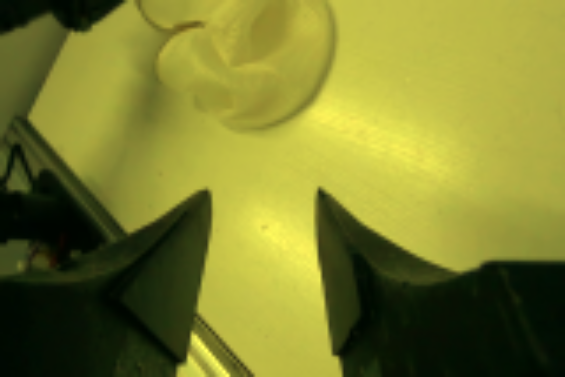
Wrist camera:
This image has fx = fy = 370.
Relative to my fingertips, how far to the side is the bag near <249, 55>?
left 2.0 cm
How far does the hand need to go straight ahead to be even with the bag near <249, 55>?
21.1 cm
